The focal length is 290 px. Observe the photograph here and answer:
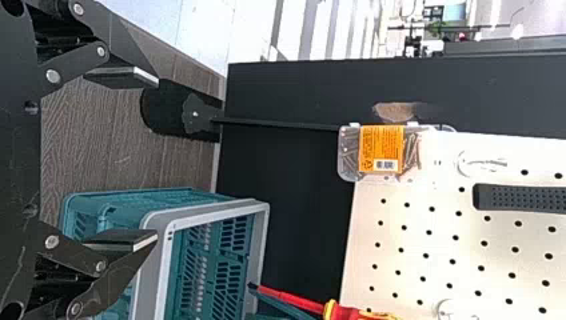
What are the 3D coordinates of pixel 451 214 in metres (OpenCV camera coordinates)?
(0.205, 0.067, 0.350)

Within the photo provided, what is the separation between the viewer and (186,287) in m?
0.472

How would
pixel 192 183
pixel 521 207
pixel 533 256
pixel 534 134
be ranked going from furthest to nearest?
pixel 192 183
pixel 534 134
pixel 533 256
pixel 521 207

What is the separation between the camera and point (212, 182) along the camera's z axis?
0.539 m

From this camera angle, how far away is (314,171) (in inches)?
18.33

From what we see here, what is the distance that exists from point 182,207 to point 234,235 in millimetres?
138

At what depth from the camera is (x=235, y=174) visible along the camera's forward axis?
1.728ft

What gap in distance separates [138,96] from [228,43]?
335 mm

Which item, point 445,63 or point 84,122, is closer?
point 84,122

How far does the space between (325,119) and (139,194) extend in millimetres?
298

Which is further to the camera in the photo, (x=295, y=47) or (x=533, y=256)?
(x=295, y=47)

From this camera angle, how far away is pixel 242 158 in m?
0.524

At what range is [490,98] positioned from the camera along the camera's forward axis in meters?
0.384

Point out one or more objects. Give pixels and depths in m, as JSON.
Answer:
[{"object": "stand", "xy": [195, 112], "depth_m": 0.481}]

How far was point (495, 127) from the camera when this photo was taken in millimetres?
377

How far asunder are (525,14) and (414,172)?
272.5 centimetres

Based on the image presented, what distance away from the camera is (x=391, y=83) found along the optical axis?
0.437 m

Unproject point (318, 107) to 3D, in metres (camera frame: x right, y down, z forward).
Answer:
(0.058, -0.086, 0.479)
